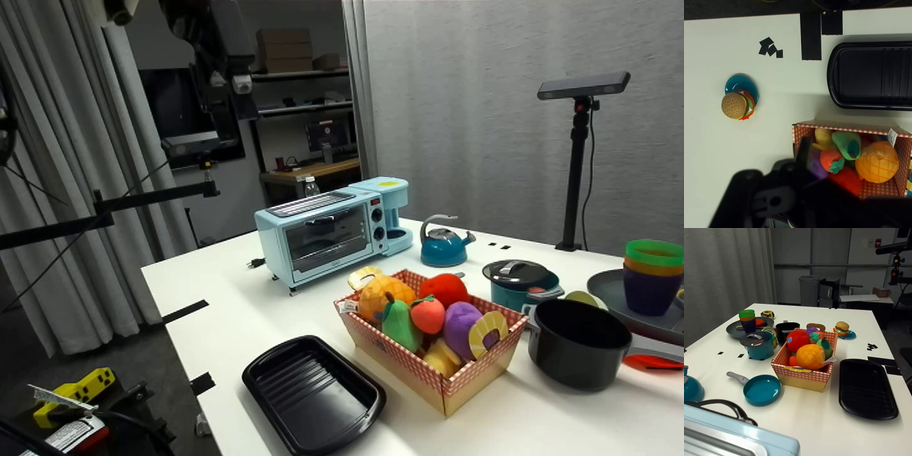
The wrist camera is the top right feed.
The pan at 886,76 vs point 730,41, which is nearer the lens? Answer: The pan at 886,76 sits closer.
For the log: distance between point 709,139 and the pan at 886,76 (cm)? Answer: Roughly 56.0 cm.
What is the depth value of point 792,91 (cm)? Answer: Around 61.8 cm.
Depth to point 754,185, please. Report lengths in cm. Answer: About 10.5 cm from the camera.
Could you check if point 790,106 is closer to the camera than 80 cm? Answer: yes
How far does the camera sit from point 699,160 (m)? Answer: Maybe 0.802 m.
